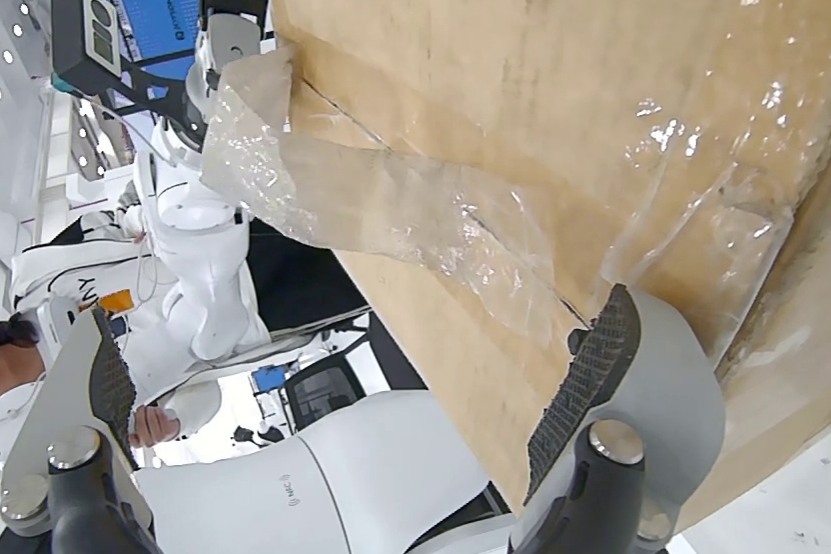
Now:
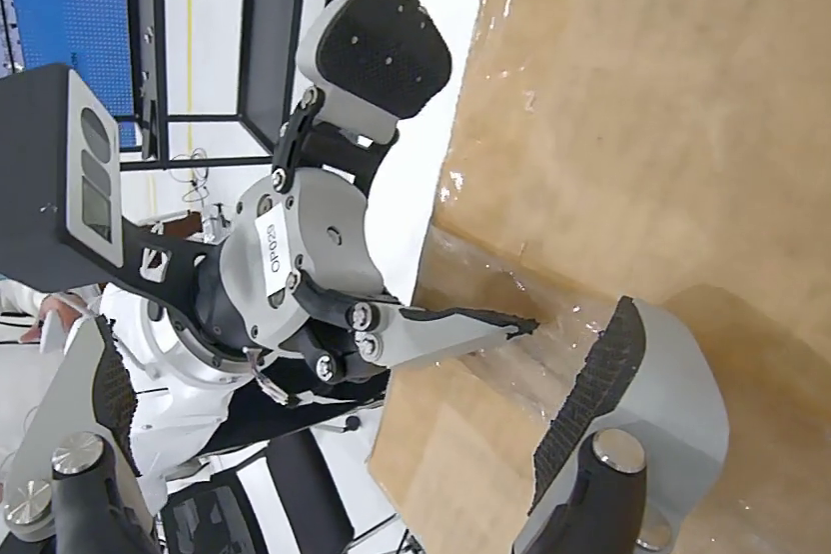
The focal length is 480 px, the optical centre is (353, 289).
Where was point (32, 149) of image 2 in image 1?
[79, 24]
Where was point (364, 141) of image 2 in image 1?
out of view
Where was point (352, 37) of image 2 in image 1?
out of view
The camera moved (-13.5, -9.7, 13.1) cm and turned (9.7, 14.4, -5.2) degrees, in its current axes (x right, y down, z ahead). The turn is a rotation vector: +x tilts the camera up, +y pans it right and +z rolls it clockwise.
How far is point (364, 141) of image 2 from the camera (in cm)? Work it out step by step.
Same point in image 1: out of view, so can't triangulate
Depth by eye ≈ 20.5 cm
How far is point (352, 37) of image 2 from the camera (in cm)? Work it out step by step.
Same point in image 1: out of view, so can't triangulate
Depth by eye ≈ 16.8 cm
